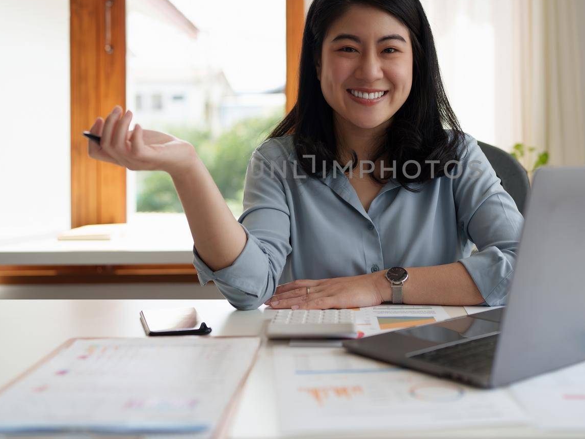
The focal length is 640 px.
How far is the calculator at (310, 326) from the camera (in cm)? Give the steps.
Endpoints: (266, 324), (355, 324)
True size ≈ 11.5 cm
Size in pixels = 355 - 266 = 89 px
Depth = focal length · true size / size in pixels = 640 · 11.5 / 89 = 82.7 cm
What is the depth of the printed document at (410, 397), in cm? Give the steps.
Endpoints: (276, 403), (516, 403)
True size ≈ 23.6 cm
Size in pixels = 516 - 276 = 240 px
Depth = focal length · true size / size in pixels = 640 · 23.6 / 240 = 62.9 cm
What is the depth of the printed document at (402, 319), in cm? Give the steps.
Endpoints: (354, 324), (444, 308)
True size ≈ 14.0 cm
Size in pixels = √((444 - 354)² + (324 - 308)²) = 91 px
Depth = focal length · true size / size in pixels = 640 · 14.0 / 91 = 98.5 cm
